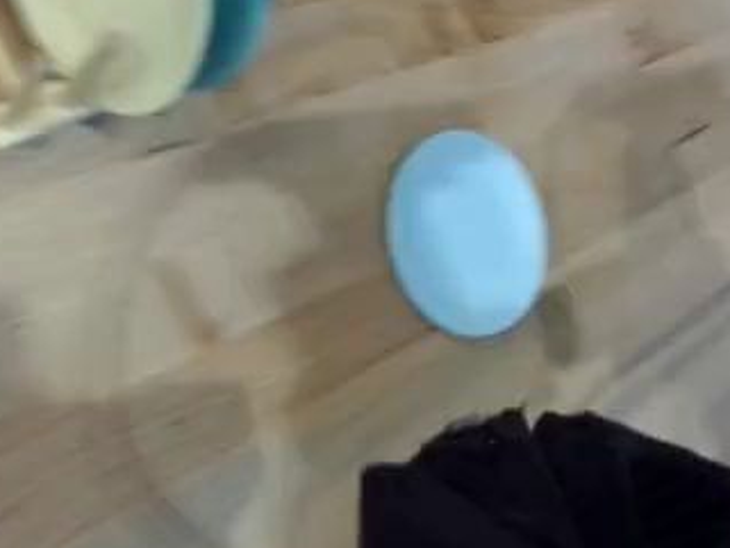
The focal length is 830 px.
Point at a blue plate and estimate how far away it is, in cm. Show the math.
Pixel: (467, 212)
Opposite edges: (467, 133), (467, 335)
Apparent size = 335 - 133 = 202 px
Real size: about 11.3 cm
Depth = focal length * real size / apparent size = 830 * 11.3 / 202 = 46.4 cm
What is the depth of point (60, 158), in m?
0.344
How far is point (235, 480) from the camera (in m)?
0.378
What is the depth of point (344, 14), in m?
0.431
